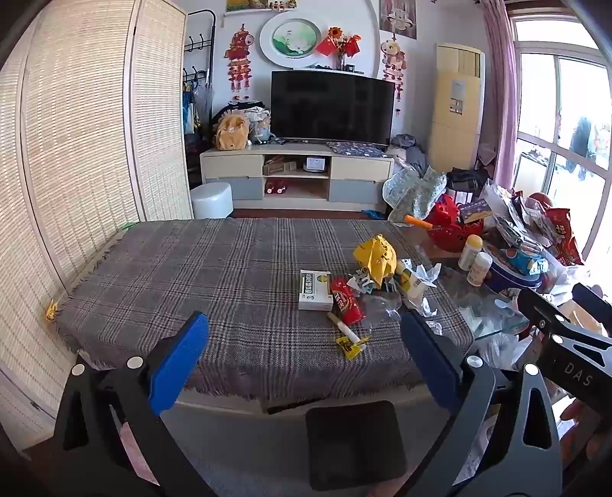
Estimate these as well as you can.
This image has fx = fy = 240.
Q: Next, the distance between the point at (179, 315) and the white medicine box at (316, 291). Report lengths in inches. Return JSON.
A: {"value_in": 11.0}
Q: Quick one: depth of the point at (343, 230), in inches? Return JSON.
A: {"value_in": 29.1}
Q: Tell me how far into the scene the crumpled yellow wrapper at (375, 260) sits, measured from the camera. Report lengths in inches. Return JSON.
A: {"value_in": 17.1}
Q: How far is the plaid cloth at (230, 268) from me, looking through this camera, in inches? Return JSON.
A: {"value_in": 21.5}
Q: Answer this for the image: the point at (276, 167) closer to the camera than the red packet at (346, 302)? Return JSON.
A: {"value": false}
